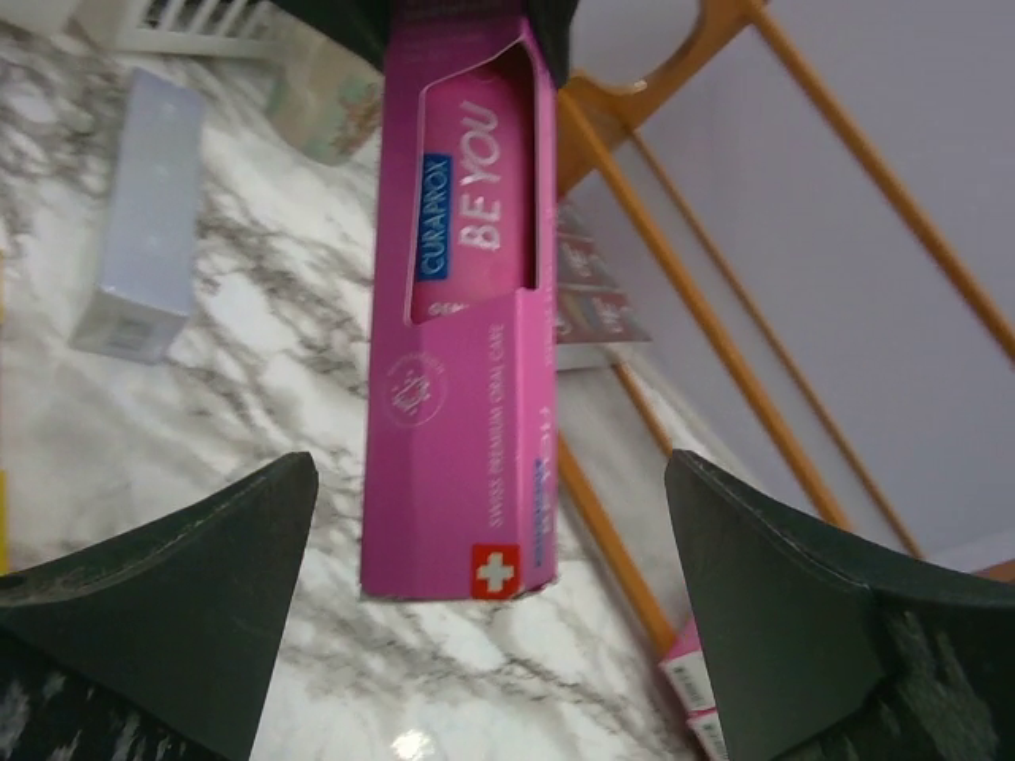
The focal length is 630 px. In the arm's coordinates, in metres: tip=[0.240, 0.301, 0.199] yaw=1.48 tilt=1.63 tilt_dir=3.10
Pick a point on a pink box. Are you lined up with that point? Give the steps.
Pink box: at (460, 490)
Going straight down, the gripper lands at: (486, 466)
Gap right in the picture ≈ -0.014 m
Gap up in the picture ≈ -0.018 m
Picture right, in the arm's axes = (cos(yaw), sin(yaw)) = (cos(1.48), sin(1.48)) = (0.091, 0.996)
Picture up, in the arm's axes = (-sin(yaw), cos(yaw)) = (-0.996, 0.091)
Move = gap right * picture right + gap up * picture up = -0.014 * (0.091, 0.996) + (-0.018) * (-0.996, 0.091) = (0.017, -0.016) m
Target = tip + move = (0.240, 0.301) + (0.017, -0.016) = (0.257, 0.285) m
Distance to move = sqrt(0.017^2 + (-0.016)^2) = 0.023 m
Lined up (within 0.02 m)? 0.023 >= 0.02, so no
